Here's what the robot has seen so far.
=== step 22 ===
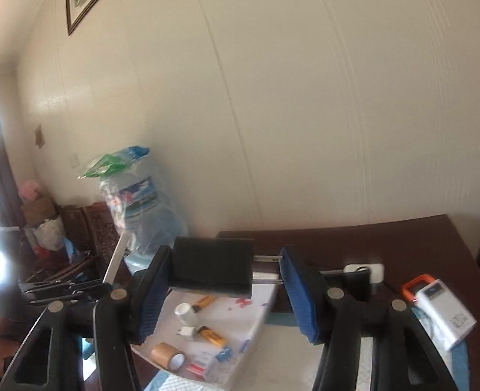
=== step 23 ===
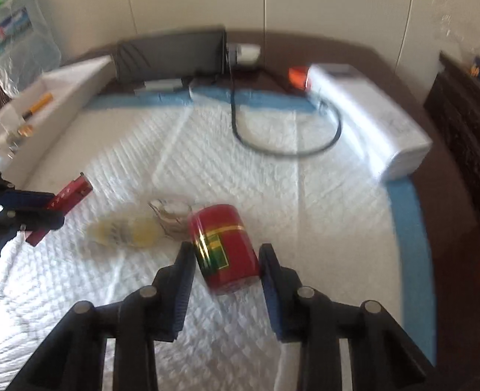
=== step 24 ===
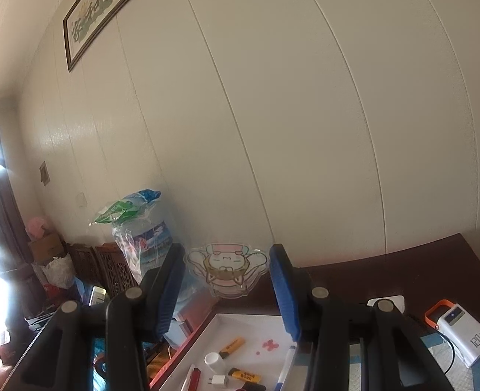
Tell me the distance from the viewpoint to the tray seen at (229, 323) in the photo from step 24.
56.9 cm
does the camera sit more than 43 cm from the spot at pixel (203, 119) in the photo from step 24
yes
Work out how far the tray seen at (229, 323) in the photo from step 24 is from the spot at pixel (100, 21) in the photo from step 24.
143.7 cm
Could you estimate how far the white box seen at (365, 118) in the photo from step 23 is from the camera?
16.8 cm
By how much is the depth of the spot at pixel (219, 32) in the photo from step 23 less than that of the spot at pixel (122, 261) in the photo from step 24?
94.8 cm
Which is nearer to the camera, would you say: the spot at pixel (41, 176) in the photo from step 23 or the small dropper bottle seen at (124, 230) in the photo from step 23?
the small dropper bottle seen at (124, 230) in the photo from step 23
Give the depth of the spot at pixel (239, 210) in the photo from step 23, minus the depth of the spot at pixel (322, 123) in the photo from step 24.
-43.8 cm
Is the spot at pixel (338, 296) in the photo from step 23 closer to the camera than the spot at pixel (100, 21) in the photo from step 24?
yes
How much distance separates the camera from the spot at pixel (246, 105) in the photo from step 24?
67.1 cm
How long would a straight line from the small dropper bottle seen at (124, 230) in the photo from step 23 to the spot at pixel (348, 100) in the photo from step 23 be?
21.7 cm
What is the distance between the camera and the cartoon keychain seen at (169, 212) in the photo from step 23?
14.5 cm
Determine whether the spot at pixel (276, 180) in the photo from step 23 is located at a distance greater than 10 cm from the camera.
yes
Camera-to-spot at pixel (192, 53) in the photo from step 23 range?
24.3 cm
